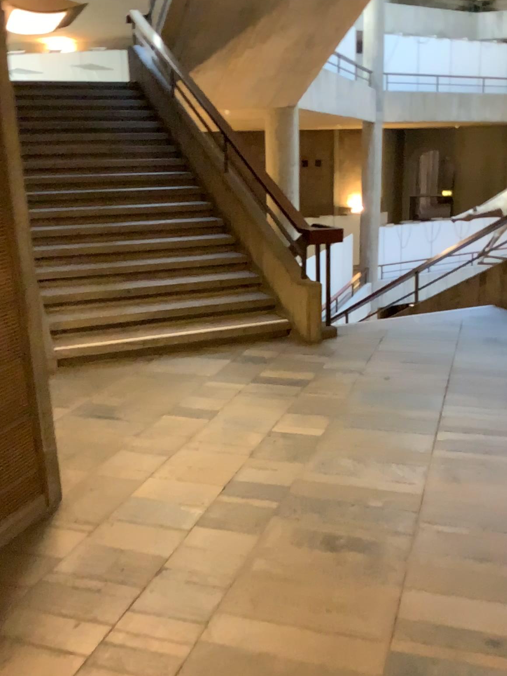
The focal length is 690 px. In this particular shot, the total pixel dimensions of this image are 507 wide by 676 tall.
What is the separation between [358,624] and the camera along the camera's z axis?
228 centimetres

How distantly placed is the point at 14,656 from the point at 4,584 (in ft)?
1.39

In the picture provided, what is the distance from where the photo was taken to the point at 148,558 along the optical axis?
272cm

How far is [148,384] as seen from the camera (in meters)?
4.80

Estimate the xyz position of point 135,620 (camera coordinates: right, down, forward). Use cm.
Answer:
(-40, 96, 235)

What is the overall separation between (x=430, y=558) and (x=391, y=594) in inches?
11.2

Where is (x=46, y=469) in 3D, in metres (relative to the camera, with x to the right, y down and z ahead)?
(-0.92, 0.59, 3.10)

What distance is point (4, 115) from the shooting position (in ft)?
8.81

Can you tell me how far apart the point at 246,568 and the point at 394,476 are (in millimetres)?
1001

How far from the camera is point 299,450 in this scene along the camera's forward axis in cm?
364

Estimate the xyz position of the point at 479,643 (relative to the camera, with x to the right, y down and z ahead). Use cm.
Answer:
(71, 96, 216)

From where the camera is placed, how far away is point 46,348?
3130mm

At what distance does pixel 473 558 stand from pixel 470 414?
1.51 meters

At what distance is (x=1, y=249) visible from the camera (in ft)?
9.14

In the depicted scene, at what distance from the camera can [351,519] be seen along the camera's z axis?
9.66 ft

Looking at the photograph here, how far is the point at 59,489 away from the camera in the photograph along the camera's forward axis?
3268mm

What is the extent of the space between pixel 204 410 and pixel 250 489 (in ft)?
3.60
